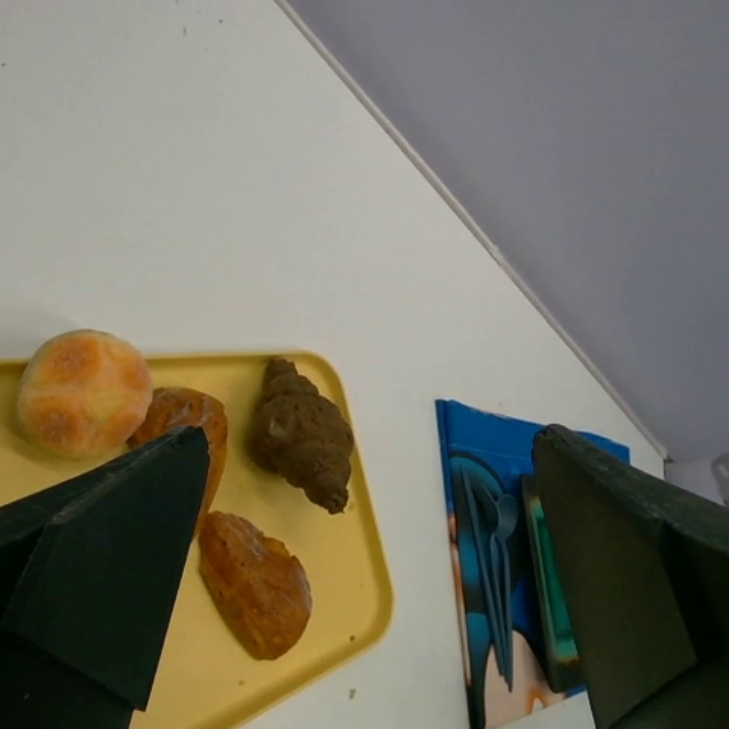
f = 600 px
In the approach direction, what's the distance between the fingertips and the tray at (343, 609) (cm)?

~5.2cm

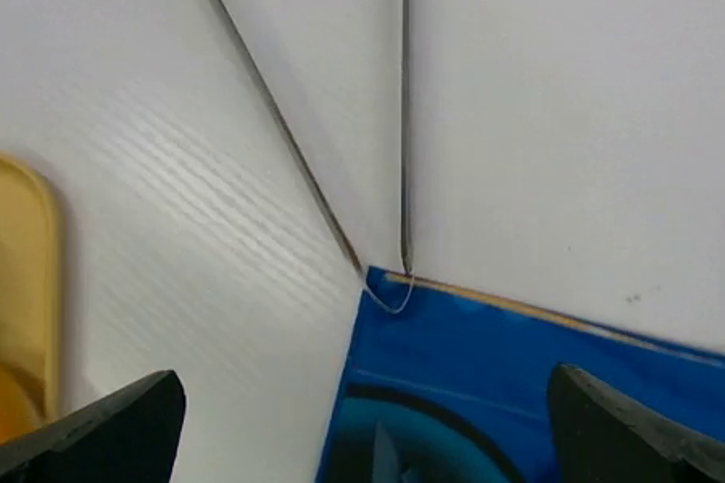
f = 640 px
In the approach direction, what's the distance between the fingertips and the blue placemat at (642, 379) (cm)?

~6.7cm

